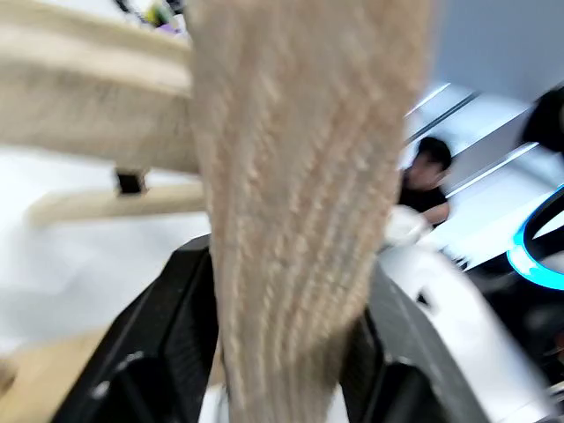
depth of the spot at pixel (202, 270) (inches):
2.7
